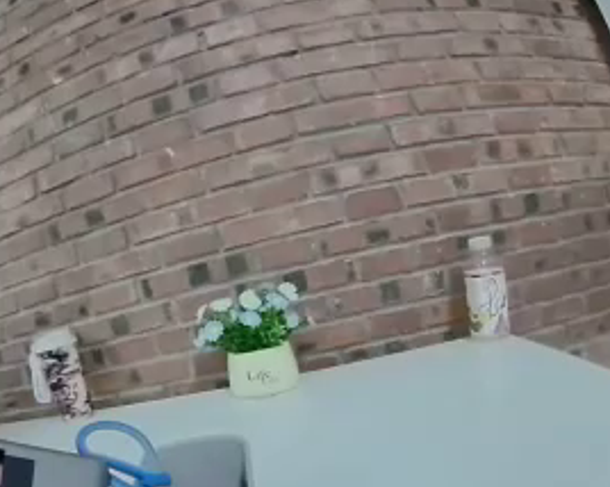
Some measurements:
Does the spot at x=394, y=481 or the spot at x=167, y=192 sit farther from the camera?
the spot at x=167, y=192
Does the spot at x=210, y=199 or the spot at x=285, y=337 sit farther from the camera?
the spot at x=210, y=199
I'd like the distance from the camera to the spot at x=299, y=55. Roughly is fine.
70cm
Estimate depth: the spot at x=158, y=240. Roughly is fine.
64cm
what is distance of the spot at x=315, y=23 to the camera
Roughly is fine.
71cm
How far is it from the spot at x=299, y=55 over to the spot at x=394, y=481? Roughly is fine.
72cm
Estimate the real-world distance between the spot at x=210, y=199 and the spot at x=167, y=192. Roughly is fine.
9cm
